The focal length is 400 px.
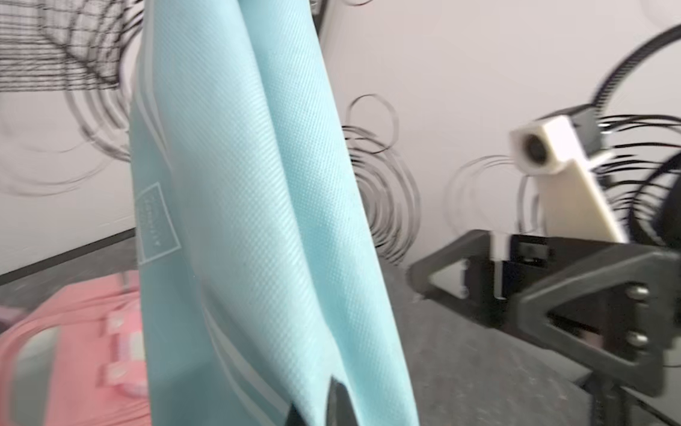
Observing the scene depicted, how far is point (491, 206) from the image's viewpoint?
2.488 feet

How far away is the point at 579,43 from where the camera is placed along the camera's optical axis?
616 millimetres

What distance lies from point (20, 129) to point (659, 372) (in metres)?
0.66

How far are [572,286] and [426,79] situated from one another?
2.033 ft

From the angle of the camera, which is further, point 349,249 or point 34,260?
point 34,260

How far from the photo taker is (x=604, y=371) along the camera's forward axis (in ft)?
0.67

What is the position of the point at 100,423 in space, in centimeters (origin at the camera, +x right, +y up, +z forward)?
(-21.1, -17.0, 36.0)

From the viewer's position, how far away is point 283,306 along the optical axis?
85 mm

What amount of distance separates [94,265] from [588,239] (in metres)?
0.62

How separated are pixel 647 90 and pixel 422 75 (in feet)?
1.13

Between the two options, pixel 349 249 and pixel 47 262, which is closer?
pixel 349 249

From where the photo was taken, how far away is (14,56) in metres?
0.45

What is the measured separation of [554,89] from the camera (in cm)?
65.2

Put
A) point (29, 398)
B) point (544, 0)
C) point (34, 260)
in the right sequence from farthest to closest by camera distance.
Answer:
point (544, 0) > point (34, 260) > point (29, 398)

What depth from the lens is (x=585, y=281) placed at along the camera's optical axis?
0.20 metres

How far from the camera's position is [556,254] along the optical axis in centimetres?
26.6

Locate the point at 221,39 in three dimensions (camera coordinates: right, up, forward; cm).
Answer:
(-2.9, 3.9, 9.2)

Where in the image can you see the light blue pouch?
(248, 178)
